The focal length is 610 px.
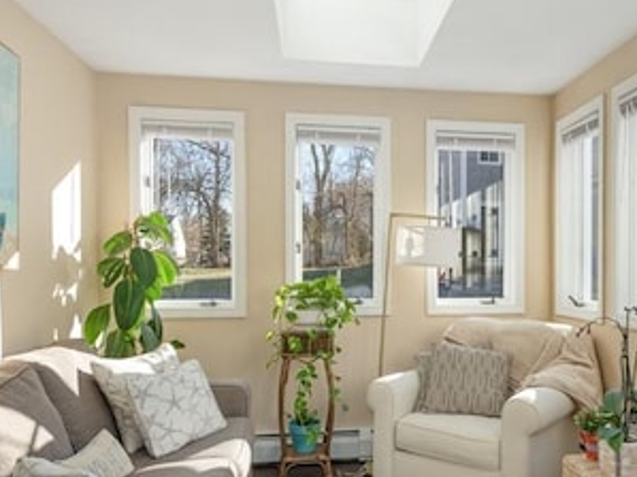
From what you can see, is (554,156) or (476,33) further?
(554,156)

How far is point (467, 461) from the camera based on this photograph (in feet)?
9.46

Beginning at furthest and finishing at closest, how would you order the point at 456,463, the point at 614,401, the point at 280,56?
the point at 280,56 > the point at 456,463 > the point at 614,401

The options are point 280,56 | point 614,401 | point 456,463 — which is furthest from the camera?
point 280,56

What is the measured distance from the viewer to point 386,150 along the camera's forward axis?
14.0 feet

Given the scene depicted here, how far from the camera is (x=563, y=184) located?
404 centimetres

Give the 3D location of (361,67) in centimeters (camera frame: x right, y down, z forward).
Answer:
(29, -105, 385)

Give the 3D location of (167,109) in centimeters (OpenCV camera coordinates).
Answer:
(-94, -82, 427)

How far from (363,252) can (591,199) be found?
1.58 metres

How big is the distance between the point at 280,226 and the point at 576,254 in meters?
2.02

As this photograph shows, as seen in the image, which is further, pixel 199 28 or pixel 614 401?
pixel 199 28

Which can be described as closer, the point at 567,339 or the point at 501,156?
the point at 567,339

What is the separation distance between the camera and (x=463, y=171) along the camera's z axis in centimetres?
434

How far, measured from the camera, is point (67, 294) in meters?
3.77

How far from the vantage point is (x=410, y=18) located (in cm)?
377

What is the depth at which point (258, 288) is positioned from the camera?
4.20m

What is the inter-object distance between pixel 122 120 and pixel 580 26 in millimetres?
2875

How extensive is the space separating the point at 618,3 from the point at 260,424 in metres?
3.29

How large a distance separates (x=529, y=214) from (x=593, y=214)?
58cm

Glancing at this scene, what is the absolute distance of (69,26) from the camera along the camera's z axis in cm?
351

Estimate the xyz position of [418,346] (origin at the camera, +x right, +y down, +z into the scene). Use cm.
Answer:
(73, 77, 420)

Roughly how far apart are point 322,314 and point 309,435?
759 millimetres

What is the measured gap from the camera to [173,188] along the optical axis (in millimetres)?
4303
